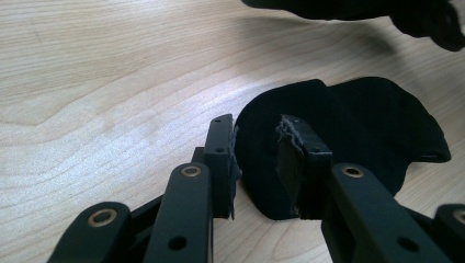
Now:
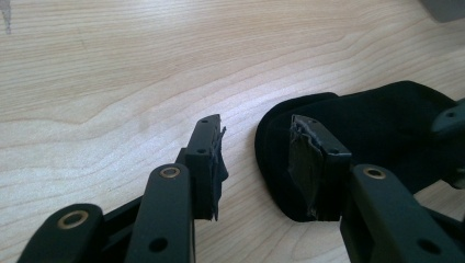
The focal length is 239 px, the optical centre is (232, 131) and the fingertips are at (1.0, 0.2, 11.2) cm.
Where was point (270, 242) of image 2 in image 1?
[249, 243]
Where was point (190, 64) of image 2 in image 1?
[160, 55]
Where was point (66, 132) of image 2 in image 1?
[19, 134]
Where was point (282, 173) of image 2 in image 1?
[263, 172]
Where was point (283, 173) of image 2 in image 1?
[264, 172]
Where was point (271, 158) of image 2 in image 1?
[249, 154]
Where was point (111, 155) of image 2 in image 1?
[72, 158]
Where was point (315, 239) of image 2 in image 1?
[297, 238]
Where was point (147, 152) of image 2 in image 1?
[113, 153]
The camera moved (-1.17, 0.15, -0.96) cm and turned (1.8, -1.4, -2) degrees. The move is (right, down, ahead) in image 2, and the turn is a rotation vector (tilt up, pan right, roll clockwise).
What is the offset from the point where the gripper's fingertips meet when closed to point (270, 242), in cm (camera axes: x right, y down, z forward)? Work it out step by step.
In image 1: (249, 243)
Lens distortion: small
Corrected for the turn = (249, 243) rotated by (-1.8, 1.4, 2) degrees = (251, 253)
Shift in x = 251 - 270 = -19 px
Pixels from centre = 251 - 232 = 19 px
Depth = (focal length × move right - pixels from centre × move ahead) / shift = (239 × (-1.17) - 19 × (-0.96)) / (-19) = (-279.63 - (-18.24)) / (-19) = -261.39 / (-19) = 13.8 cm
Right of the camera = (x - centre x) × depth / focal length = (270 - 232) × 13.8 / 239 = 2.2 cm
Down from the camera = (y - centre y) × depth / focal length = (242 - 131) × 13.8 / 239 = 6.4 cm
Offset = (right, down, depth) - fingertips = (2.2, 6.4, 13.8) - (1.0, 0.2, 11.2) = (1.2, 6.2, 2.6) cm
Between the fingers? no
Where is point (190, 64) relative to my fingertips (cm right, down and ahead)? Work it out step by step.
In image 1: (160, 55)
Lens distortion: small
Corrected for the turn = (160, 55) rotated by (-1.8, 1.4, 2) degrees = (169, 61)
Shift in x = 169 - 190 = -21 px
Pixels from centre = 169 - 232 = -63 px
Depth = (focal length × move right - pixels from centre × move ahead) / shift = (239 × (-1.17) - (-63) × (-0.96)) / (-21) = (-279.63 - 60.48) / (-21) = -340.11 / (-21) = 16.2 cm
Right of the camera = (x - centre x) × depth / focal length = (190 - 232) × 16.2 / 239 = -2.8 cm
Down from the camera = (y - centre y) × depth / focal length = (64 - 131) × 16.2 / 239 = -4.5 cm
Offset = (right, down, depth) - fingertips = (-2.8, -4.5, 16.2) - (1.0, 0.2, 11.2) = (-3.8, -4.7, 5.0) cm
Between the fingers? no
